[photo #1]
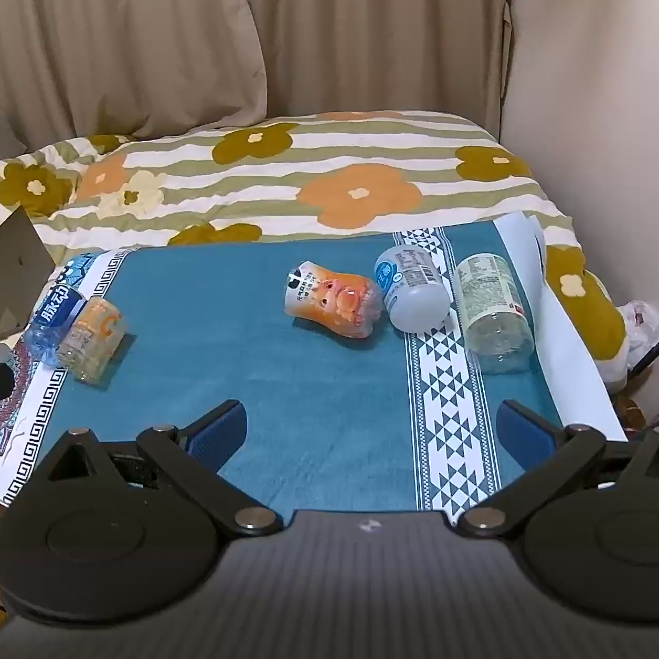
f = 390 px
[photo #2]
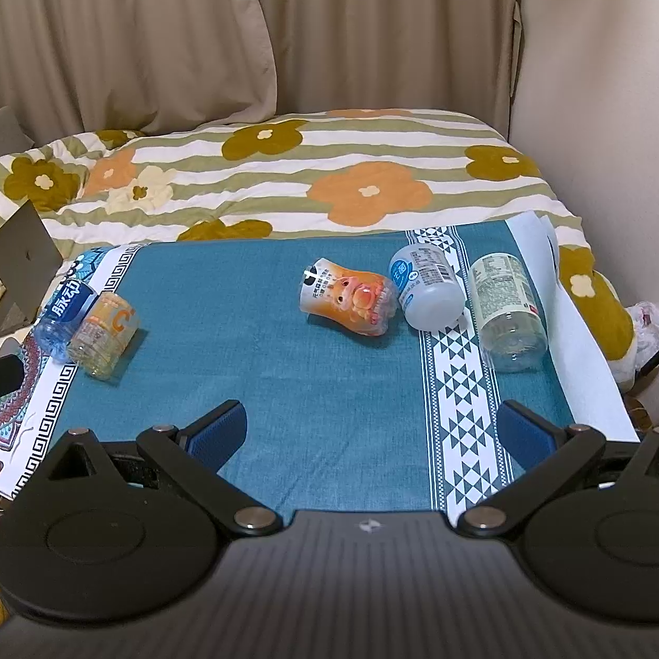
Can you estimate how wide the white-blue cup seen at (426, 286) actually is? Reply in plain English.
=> Something like 6 cm.
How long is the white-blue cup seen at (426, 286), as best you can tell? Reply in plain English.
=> 9 cm.
